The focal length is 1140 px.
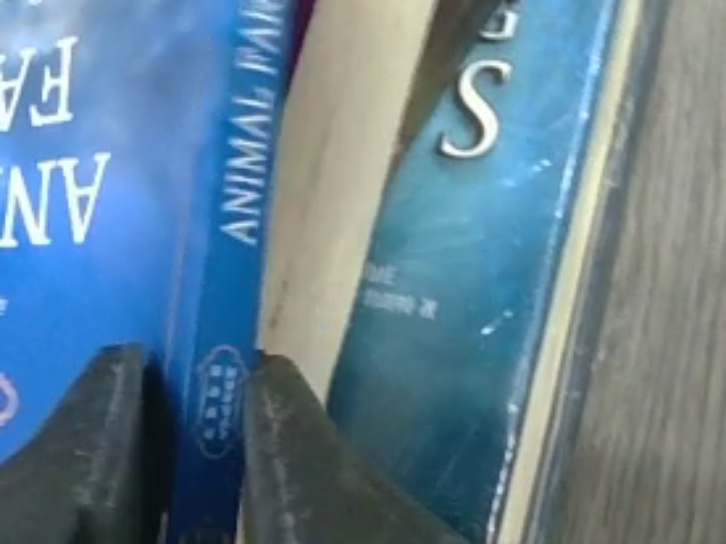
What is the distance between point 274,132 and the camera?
0.14m

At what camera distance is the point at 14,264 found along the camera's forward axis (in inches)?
6.29

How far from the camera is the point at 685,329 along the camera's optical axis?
19.1 cm

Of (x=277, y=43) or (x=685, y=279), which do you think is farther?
(x=685, y=279)

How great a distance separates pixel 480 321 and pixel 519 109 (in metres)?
0.04

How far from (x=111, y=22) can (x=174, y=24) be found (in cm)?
1.5

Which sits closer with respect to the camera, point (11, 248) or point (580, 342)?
point (11, 248)

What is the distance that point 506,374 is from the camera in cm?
18.0

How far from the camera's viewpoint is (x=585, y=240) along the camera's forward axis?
187 mm

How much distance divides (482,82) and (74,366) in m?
0.08

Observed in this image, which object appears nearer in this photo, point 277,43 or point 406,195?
point 277,43

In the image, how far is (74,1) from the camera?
16.2 centimetres

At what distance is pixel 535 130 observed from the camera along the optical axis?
0.613ft

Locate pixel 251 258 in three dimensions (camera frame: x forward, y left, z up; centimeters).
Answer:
(13.7, 1.4, 0.2)

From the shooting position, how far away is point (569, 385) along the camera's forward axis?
0.621ft

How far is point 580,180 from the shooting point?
0.605 ft

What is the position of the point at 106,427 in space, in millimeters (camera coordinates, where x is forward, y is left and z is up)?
(113, 26, -16)

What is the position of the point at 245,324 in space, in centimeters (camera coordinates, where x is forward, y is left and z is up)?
(13.6, 1.4, -0.6)

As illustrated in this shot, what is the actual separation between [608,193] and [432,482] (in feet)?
0.18

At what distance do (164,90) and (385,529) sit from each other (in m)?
0.08
